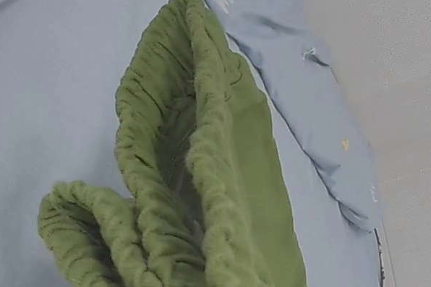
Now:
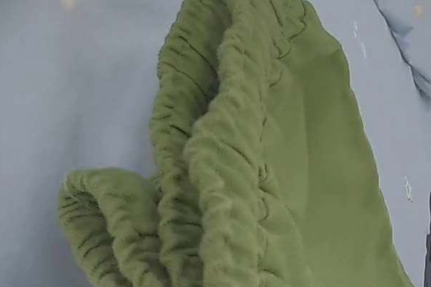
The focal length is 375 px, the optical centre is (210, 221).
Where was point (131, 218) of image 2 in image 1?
moved
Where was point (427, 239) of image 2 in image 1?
out of view
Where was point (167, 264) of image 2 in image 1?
moved
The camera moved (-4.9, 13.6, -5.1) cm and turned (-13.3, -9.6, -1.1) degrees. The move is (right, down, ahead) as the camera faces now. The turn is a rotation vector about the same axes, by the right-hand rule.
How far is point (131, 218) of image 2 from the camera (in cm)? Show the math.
Same point in image 1: it moved, so can't triangulate
Estimated depth ~ 8.7 cm
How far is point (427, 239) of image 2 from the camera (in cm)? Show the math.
Same point in image 1: out of view, so can't triangulate
Estimated depth ~ 59.8 cm
